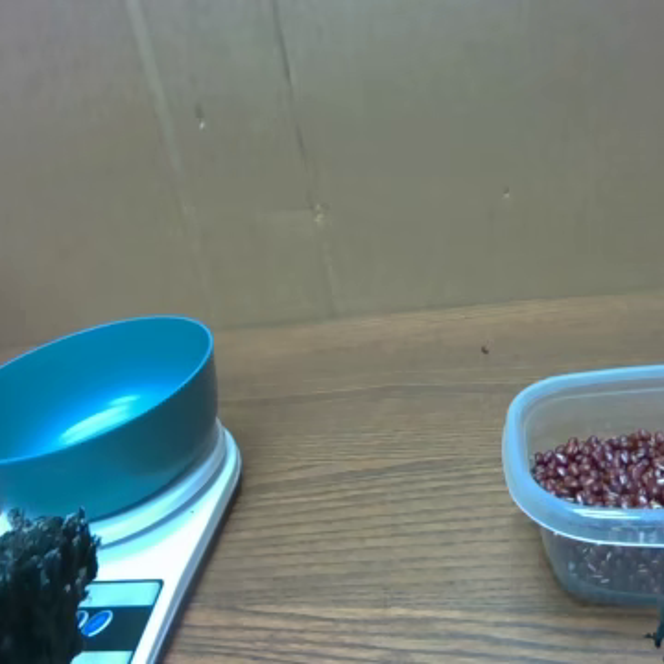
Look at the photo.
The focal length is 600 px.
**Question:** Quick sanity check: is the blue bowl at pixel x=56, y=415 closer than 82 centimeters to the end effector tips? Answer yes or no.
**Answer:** yes

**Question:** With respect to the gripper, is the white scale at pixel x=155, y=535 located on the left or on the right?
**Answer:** left

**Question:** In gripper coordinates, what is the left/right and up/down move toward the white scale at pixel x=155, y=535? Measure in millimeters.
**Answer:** left by 136 millimeters, then down by 183 millimeters

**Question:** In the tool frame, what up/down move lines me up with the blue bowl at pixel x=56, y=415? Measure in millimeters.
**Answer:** down by 162 millimeters

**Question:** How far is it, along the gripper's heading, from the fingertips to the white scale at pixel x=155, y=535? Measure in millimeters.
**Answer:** 194 millimeters

